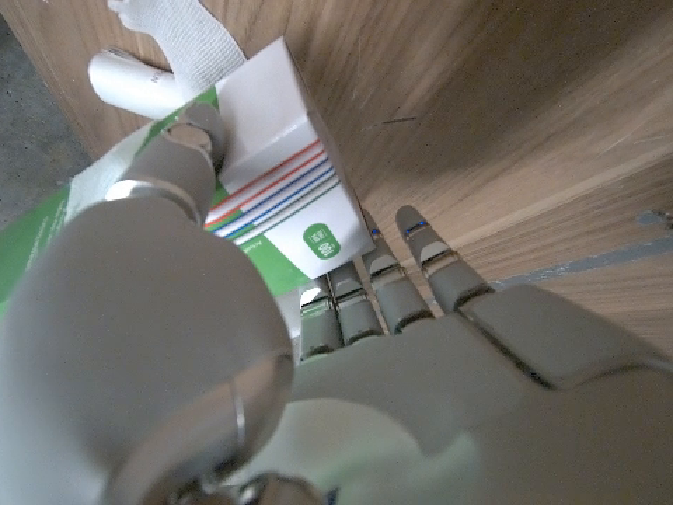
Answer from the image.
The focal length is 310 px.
the box located at (265, 140) z distance from camera: 98mm.
camera depth of the roll located at (135, 82): 208mm.
the point at (82, 103) or the point at (551, 62) nearer camera: The point at (551, 62).
the point at (41, 128) depth from viewpoint: 645mm.
depth difference (the point at (30, 204) farther than the point at (638, 300)): 325mm.
measured depth of the point at (21, 111): 639mm.
